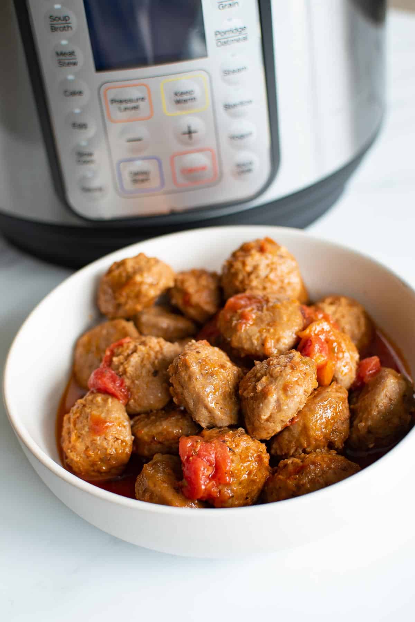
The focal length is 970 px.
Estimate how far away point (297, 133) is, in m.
0.565
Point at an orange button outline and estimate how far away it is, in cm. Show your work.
Position in the image: (127, 87)
Opposite edges: (105, 104), (151, 101)
Apparent size = √((151 - 105)² + (104 - 101)²) = 46 px
True size ≈ 2.5 cm
Depth = focal length · true size / apparent size = 970 · 2.5 / 46 = 52.7 cm
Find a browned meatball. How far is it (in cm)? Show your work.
Position in the image: (306, 475)
Opposite edges: (263, 490), (354, 463)
Apparent size = √((354 - 263)² + (490 - 463)²) = 95 px
True size ≈ 4.3 cm
Depth = focal length · true size / apparent size = 970 · 4.3 / 95 = 43.9 cm
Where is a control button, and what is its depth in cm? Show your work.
Position in the image: (128, 103)
Opposite edges: (105, 103), (151, 102)
Apparent size = √((151 - 105)² + (103 - 102)²) = 46 px
True size ≈ 2.5 cm
Depth = focal length · true size / apparent size = 970 · 2.5 / 46 = 52.7 cm
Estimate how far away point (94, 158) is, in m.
0.549
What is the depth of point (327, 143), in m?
0.581
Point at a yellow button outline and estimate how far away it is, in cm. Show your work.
Position in the image: (187, 110)
Opposite edges: (162, 102), (207, 87)
Apparent size = √((207 - 162)² + (102 - 87)²) = 47 px
True size ≈ 2.6 cm
Depth = focal length · true size / apparent size = 970 · 2.6 / 47 = 53.7 cm
